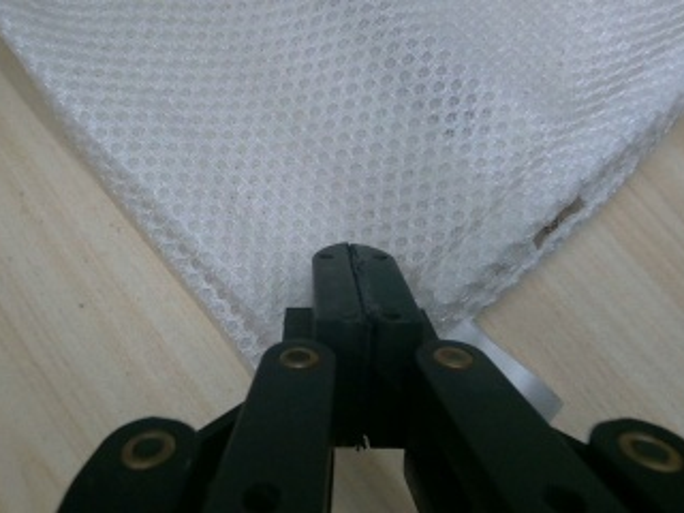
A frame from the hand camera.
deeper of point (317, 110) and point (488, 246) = point (317, 110)
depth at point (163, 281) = 11.6 cm
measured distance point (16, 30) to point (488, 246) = 13.8 cm
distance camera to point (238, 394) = 11.2 cm
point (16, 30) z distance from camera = 12.3 cm
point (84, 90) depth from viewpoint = 12.1 cm
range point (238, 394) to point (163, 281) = 3.4 cm
